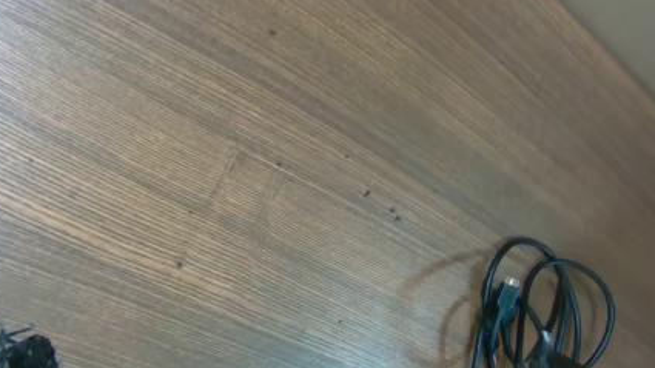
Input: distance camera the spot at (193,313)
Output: 317 millimeters
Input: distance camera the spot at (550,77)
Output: 480 millimeters
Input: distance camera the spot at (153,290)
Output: 305 millimeters
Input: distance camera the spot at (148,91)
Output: 306 millimeters
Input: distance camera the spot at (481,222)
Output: 436 millimeters
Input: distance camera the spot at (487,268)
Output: 440 millimeters
